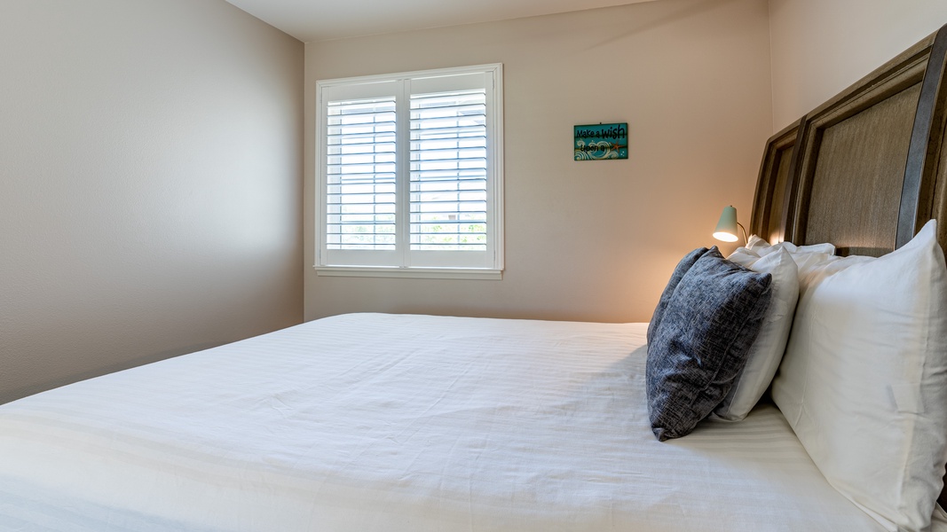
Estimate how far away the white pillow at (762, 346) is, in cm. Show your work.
Opposite edges: (781, 248), (739, 420)
Physical size: about 39.6 cm
Size in pixels = sqrt((781 - 739)^2 + (420 - 248)^2) = 177 px
Focal length: about 450 px
Distance = focal length * physical size / size in pixels = 450 * 39.6 / 177 = 100.7 cm
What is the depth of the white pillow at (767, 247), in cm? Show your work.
Opposite edges: (746, 244), (834, 254)
Physical size: about 32.6 cm
Size in pixels = sqrt((834 - 746)^2 + (254 - 244)^2) = 89 px
Distance = focal length * physical size / size in pixels = 450 * 32.6 / 89 = 164.8 cm
